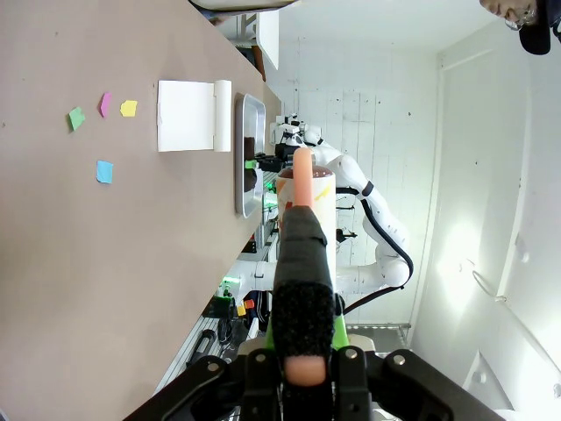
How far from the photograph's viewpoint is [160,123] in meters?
0.41

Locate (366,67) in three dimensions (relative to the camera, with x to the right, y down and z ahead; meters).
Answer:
(1.062, -1.820, 3.527)

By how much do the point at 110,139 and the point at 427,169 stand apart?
3.97 metres

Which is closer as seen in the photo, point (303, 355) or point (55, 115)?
point (303, 355)

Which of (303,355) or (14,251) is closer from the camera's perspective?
(303,355)

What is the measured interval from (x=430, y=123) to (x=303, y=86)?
1654 millimetres

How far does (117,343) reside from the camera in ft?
1.05

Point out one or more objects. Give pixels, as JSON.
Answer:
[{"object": "lint roller", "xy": [307, 188]}]

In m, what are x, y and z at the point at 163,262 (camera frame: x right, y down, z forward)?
(-0.176, 0.071, 0.454)

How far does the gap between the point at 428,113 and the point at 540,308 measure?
2748 millimetres

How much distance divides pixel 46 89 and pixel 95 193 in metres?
0.12

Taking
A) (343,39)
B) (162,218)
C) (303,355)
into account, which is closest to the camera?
(303,355)

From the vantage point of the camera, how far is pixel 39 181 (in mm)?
207

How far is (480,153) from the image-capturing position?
249.3 cm

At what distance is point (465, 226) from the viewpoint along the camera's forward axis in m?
2.80

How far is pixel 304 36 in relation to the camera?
351.4 cm

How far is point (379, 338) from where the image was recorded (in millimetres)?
4066

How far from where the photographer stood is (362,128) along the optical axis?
3742mm
